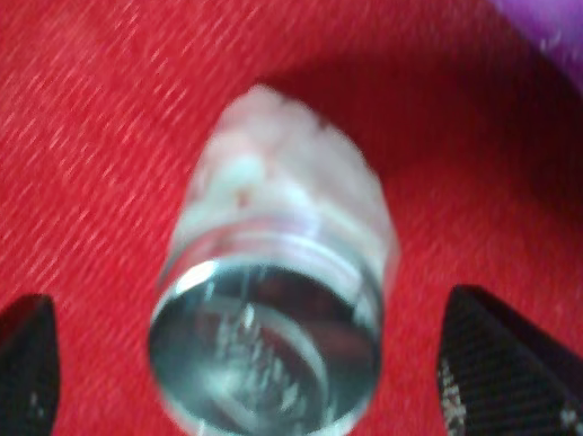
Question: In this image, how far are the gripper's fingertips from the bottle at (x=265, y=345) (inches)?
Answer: The gap is 1.5 inches.

